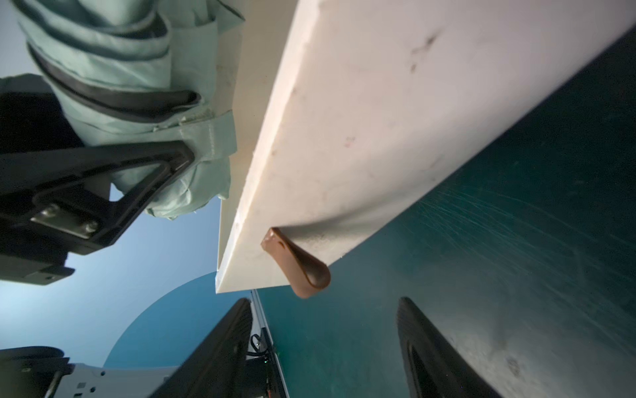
<question>i need the depth for pixel (203, 242)
Round it.</question>
<answer>Approx. 28 inches</answer>
<question>Find the distance between pixel (233, 233) and the camera. Round it.</question>
<answer>Approx. 5 inches</answer>
<question>What's the depth of pixel (319, 231) in this frame? Round it.</question>
<answer>Approx. 5 inches</answer>
<question>Let me know the depth of pixel (466, 350). Round it.</question>
<answer>Approx. 6 inches</answer>
